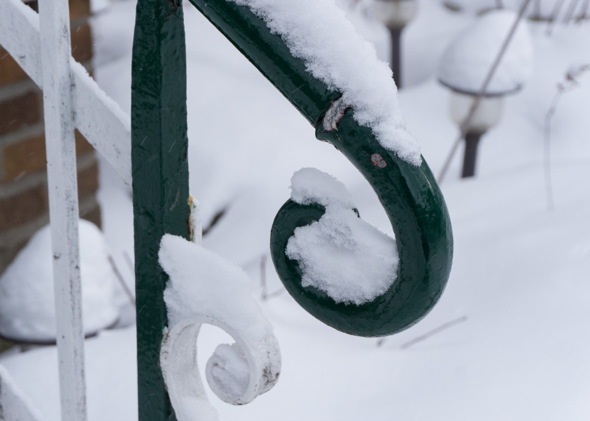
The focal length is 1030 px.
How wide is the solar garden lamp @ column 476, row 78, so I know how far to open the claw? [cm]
The width across the solar garden lamp @ column 476, row 78 works out to 12.2 cm.
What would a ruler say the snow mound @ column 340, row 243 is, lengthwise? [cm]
Measured end to end, the snow mound @ column 340, row 243 is approximately 7.3 cm.
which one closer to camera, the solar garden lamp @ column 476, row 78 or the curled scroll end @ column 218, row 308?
Out of the solar garden lamp @ column 476, row 78 and the curled scroll end @ column 218, row 308, closest to the camera is the curled scroll end.
